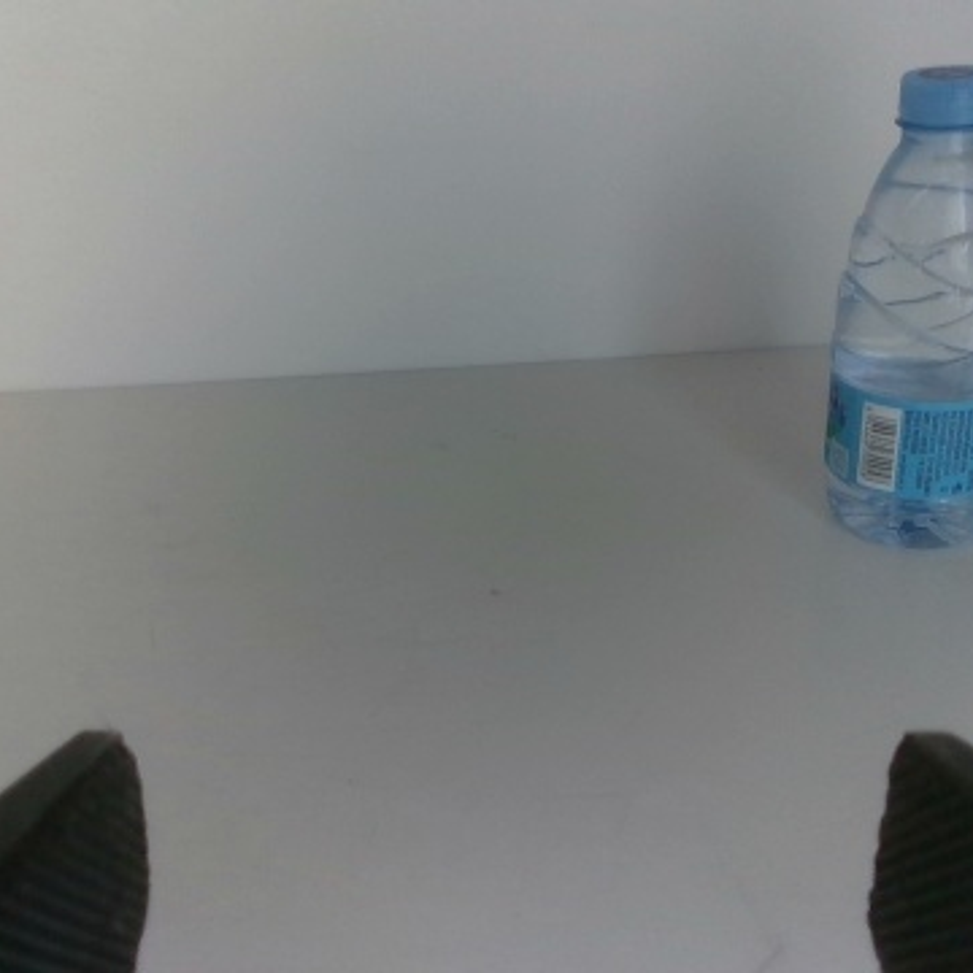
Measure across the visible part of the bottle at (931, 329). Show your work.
True span ~ 16.4 cm
Endpoints: (905, 544), (964, 67)
Span in the image = sqrt((964 - 905)**2 + (544 - 67)**2) = 481 px
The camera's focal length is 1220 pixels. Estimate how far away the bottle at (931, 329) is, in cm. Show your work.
Depth = focal length * true span / span in the image = 1220 * 16.4 / 481 = 41.6 cm
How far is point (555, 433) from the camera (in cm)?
56.9
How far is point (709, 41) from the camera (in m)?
0.560
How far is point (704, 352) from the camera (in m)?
0.643
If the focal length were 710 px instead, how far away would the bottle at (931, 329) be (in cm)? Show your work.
Depth = focal length * true span / span in the image = 710 * 16.4 / 481 = 24.2 cm
